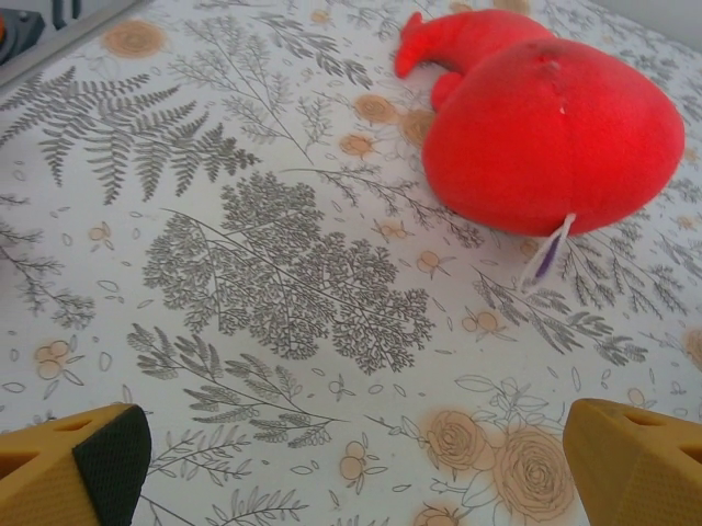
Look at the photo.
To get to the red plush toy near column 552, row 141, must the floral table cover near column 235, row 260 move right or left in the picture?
Right
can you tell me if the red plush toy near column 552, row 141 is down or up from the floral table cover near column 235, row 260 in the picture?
Up
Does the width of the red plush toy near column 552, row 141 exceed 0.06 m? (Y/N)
Y
